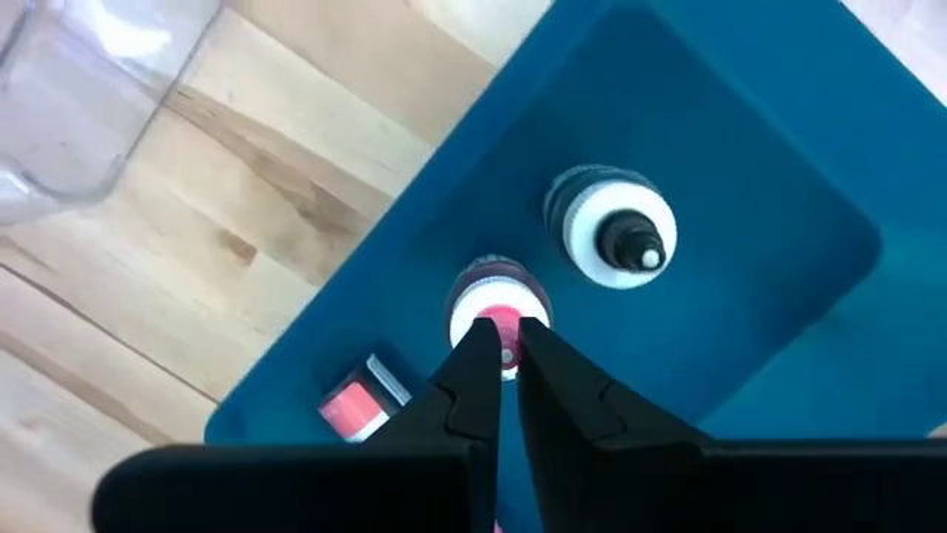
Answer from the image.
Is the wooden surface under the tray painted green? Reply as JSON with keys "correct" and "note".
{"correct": false, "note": "The wood isn't painted green, it's light natural wood with visible grain."}
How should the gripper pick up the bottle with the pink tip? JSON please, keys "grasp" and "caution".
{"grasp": "close on the bottle from above, centred, and lift straight up", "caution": "keep the squeeze light and don't bend the tip"}
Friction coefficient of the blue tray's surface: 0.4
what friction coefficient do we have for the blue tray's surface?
0.4
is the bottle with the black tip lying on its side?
No, it's upright.
